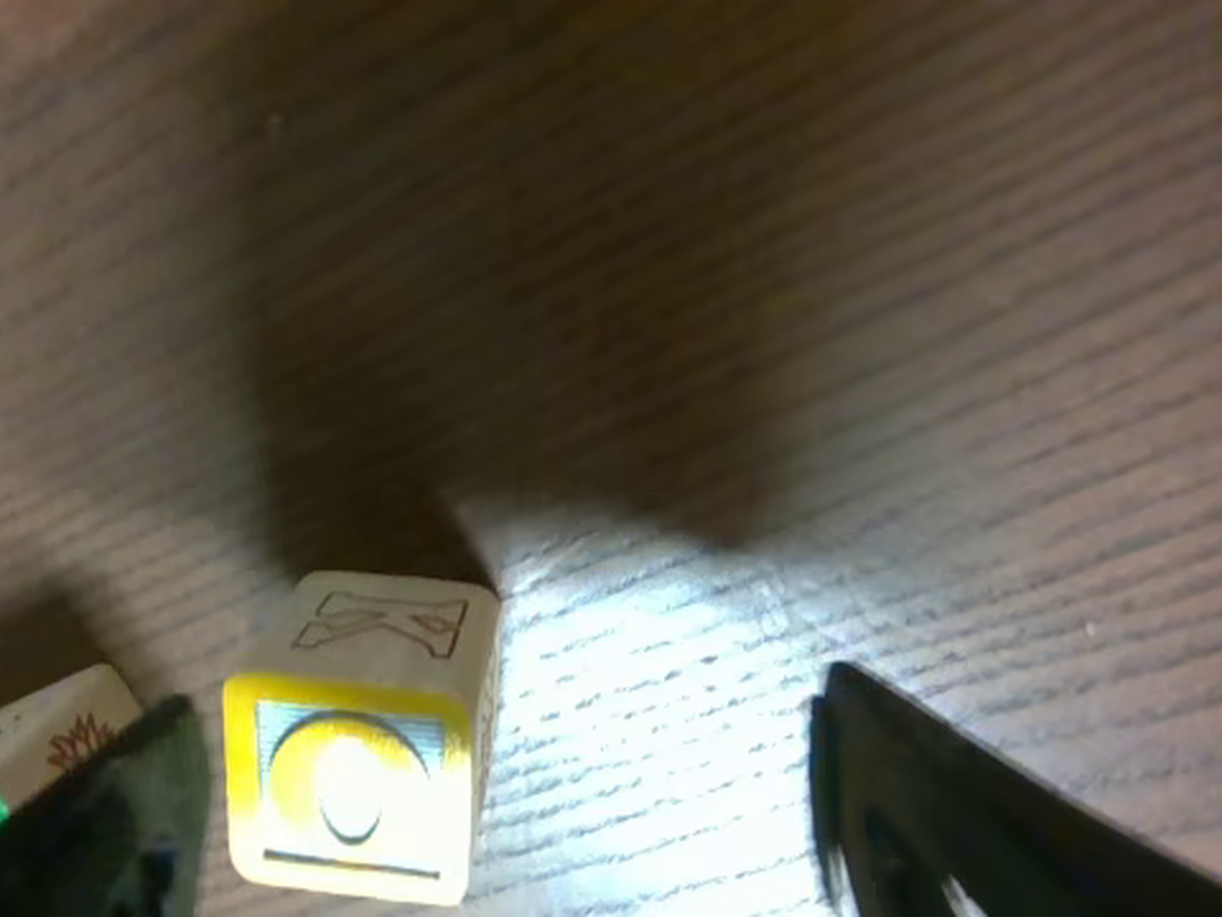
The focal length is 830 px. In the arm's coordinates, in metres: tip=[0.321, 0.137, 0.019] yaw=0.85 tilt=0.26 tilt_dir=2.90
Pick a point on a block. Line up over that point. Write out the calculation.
Block: at (360, 691)
Spot straight below the gripper: (489, 758)
Gap right in the picture ≈ -0.014 m
Gap up in the picture ≈ 0.008 m
Picture right, in the arm's axes = (cos(yaw), sin(yaw)) = (cos(0.85), sin(0.85)) = (0.660, 0.751)
Picture up, in the arm's axes = (-sin(yaw), cos(yaw)) = (-0.751, 0.660)
Move = gap right × picture right + gap up × picture up = -0.014 × (0.660, 0.751) + 0.008 × (-0.751, 0.660) = (-0.015, -0.005) m
New position = tip + move = (0.321, 0.137) + (-0.015, -0.005) = (0.306, 0.132) m
Length of the move = √((-0.015)² + (-0.005)²) = 0.016 m
Lined up before the move (within 0.02 m)? 0.016 < 0.02, so yes
